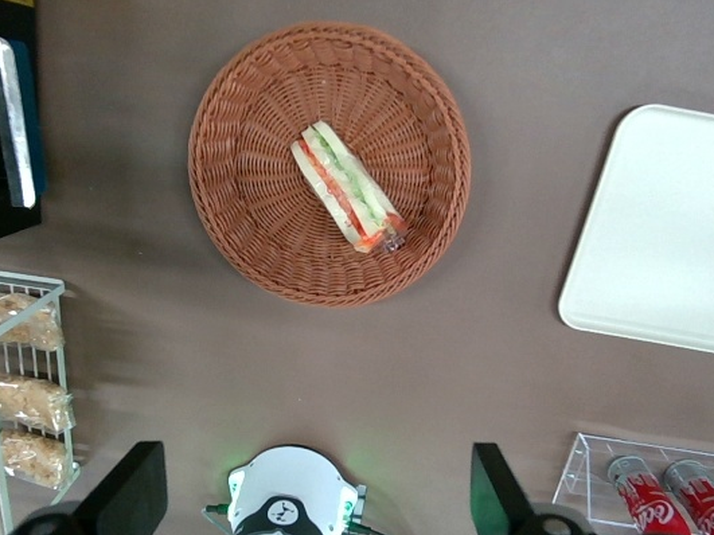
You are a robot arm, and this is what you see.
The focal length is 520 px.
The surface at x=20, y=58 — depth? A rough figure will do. approx. 518 millimetres
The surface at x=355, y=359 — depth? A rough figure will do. approx. 681 millimetres
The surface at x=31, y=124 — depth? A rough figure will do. approx. 540 millimetres
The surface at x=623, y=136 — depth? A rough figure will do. approx. 562 millimetres
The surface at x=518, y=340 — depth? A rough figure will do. approx. 656 millimetres
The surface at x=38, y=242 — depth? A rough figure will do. approx. 654 millimetres
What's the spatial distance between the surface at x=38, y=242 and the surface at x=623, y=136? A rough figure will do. approx. 701 millimetres
